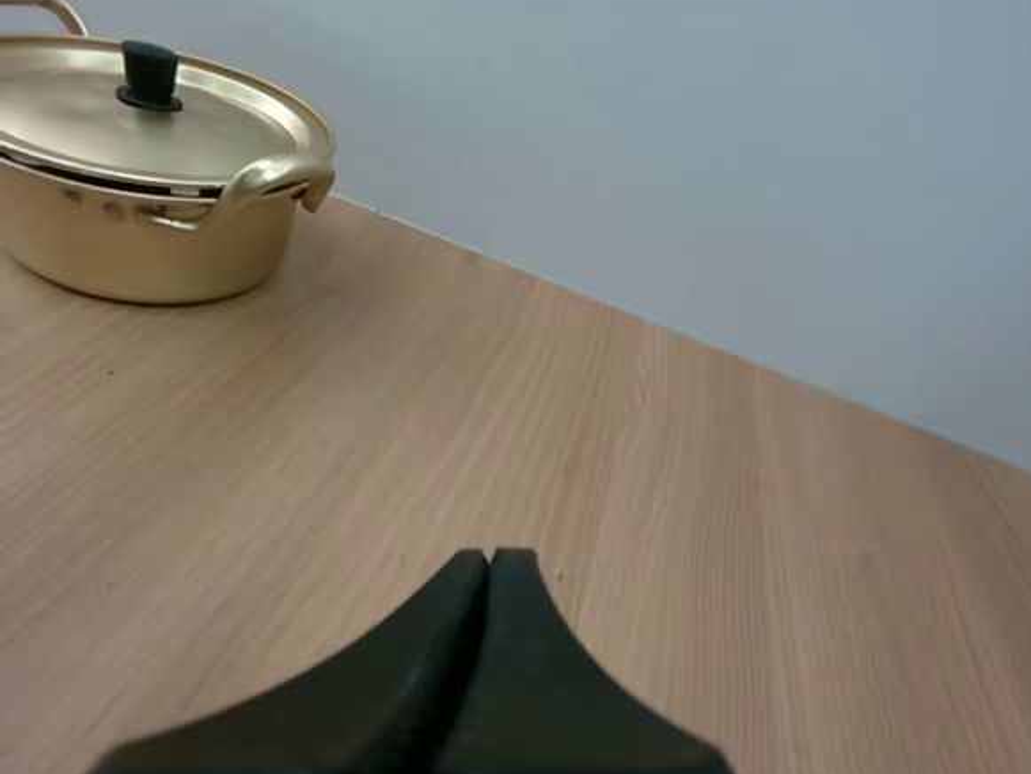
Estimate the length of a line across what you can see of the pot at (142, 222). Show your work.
Real size ≈ 11.8 cm
Edges: (82, 292), (179, 56)
Size in the image = √((179 − 82)² + (292 − 56)²) = 255 px
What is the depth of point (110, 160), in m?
0.28
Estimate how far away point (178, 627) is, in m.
0.22
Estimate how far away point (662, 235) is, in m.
0.45
